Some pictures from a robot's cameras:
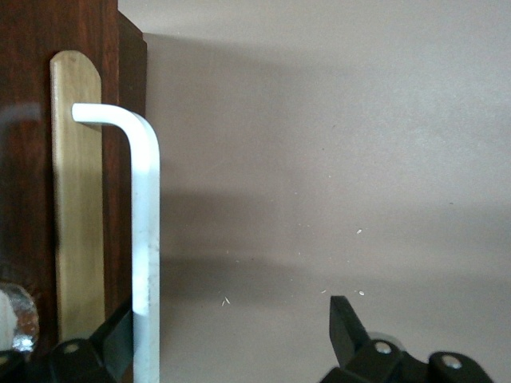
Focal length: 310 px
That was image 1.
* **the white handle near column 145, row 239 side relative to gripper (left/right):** left
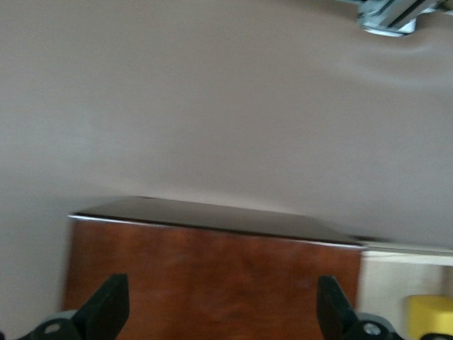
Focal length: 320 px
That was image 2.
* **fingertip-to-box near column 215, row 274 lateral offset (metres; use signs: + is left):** 0.013
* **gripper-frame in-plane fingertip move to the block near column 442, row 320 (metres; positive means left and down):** (-0.232, 0.121)
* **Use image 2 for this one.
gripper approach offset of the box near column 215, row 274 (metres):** 0.108
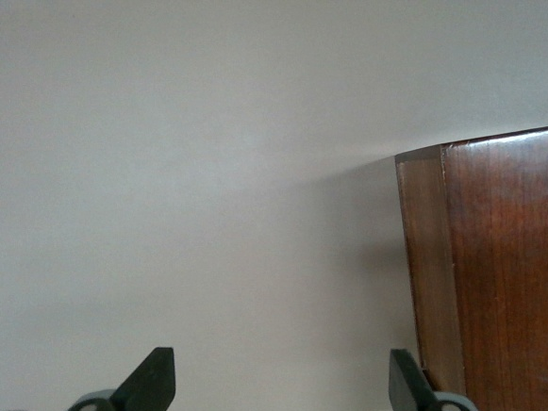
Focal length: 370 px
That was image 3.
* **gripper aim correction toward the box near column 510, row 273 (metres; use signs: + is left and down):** (-0.204, -0.005)
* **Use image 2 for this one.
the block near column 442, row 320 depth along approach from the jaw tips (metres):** 0.180
